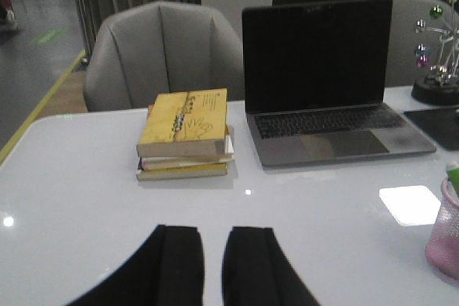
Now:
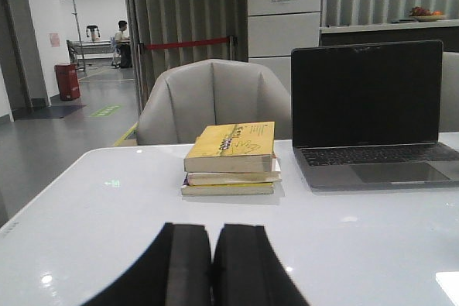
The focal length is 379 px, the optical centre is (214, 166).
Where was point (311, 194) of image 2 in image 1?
[263, 173]
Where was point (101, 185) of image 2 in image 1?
[52, 169]
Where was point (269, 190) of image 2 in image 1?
[223, 171]
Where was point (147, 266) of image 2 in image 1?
on the gripper
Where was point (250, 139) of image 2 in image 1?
[203, 115]
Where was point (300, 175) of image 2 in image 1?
[253, 149]
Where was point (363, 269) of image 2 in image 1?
[307, 263]
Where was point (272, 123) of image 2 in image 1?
[225, 91]
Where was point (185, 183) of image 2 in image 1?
[139, 167]
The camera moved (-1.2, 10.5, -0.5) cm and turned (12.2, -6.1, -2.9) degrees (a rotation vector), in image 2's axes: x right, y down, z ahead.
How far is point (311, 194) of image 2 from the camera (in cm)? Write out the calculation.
Match in image 1: (263, 173)
Lens distortion: small
Without the rotation = (263, 173) rotated by (-12.2, 6.1, 2.9) degrees = (304, 260)
Disparity in y = 260 - 194 = 66 px
Pixels from centre = 260 - 166 = 94 px
Depth = (focal length · move down - pixels from centre · move ahead) / disparity = (379 · 10.5 - 94 · (-0.5)) / 66 = (3979.5 - (-47)) / 66 = 4026.5 / 66 = 61.0 cm
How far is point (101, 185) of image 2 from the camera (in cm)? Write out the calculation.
Match in image 1: (52, 169)
Lens distortion: small
Without the rotation = (52, 169) rotated by (-12.2, 6.1, 2.9) degrees = (93, 242)
Disparity in y = 242 - 185 = 57 px
Pixels from centre = 242 - 166 = 76 px
Depth = (focal length · move down - pixels from centre · move ahead) / disparity = (379 · 10.5 - 76 · (-0.5)) / 57 = (3979.5 - (-38)) / 57 = 4017.5 / 57 = 70.5 cm
